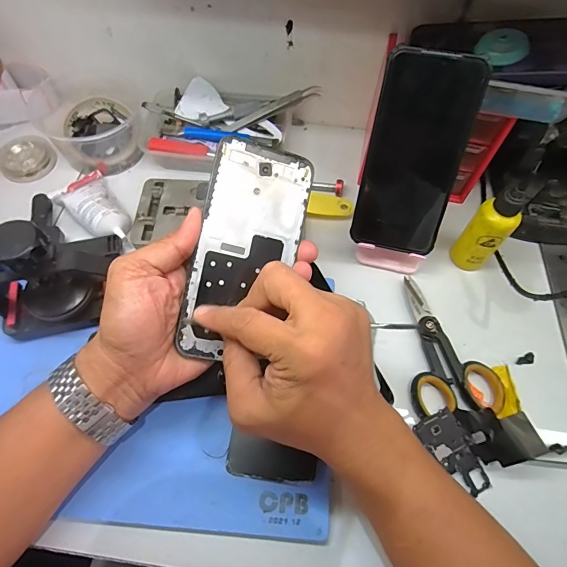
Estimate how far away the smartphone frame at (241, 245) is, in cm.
28.7
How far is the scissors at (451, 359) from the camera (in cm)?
35.9
